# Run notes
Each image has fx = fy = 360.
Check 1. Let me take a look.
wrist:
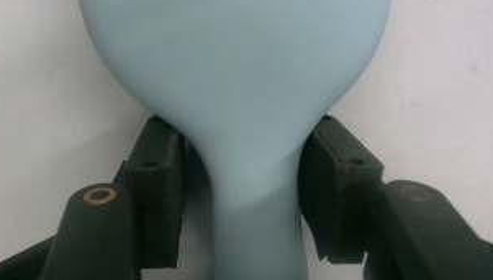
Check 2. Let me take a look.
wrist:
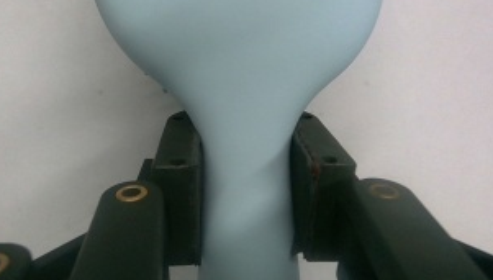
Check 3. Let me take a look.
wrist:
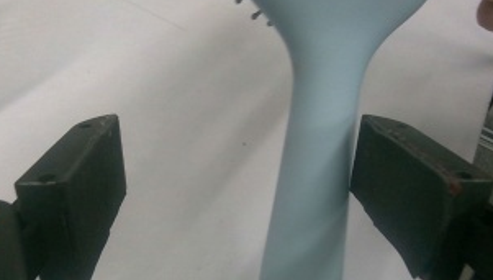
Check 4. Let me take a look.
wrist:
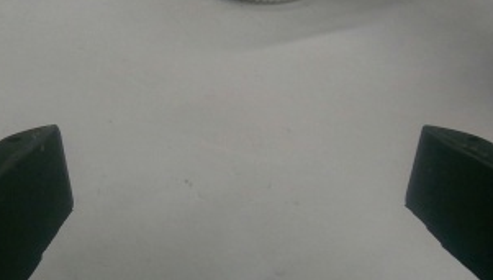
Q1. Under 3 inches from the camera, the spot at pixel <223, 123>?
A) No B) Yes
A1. A

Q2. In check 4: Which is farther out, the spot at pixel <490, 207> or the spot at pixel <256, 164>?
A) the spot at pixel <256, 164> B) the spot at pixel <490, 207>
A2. A

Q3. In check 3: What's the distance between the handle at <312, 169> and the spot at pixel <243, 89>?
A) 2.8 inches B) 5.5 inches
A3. B

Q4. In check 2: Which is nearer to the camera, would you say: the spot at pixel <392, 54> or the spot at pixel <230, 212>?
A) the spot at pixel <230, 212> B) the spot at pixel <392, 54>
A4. A

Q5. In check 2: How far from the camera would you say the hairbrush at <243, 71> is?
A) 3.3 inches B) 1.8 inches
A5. A

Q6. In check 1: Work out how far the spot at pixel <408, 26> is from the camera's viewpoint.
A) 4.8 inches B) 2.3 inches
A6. A

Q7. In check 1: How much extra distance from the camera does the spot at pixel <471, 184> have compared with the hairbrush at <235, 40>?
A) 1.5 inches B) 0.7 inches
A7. A

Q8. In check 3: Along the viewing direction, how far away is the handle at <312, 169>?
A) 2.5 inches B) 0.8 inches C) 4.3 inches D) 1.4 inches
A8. C

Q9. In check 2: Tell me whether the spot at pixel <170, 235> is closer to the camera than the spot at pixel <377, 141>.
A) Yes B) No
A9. A

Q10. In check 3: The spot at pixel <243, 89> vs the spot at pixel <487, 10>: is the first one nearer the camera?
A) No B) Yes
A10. A

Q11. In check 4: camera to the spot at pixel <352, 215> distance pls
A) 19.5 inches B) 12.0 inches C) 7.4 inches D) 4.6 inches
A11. C

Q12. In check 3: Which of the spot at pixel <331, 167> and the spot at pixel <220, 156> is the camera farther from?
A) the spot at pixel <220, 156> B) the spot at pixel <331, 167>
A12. A

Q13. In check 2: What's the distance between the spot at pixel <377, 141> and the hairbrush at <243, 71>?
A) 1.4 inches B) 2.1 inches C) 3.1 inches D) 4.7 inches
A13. C

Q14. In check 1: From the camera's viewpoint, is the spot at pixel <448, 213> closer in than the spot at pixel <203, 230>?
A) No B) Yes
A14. B

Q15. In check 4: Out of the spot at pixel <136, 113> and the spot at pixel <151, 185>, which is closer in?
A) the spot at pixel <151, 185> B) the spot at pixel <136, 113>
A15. A

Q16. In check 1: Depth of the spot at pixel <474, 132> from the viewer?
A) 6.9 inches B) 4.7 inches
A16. B

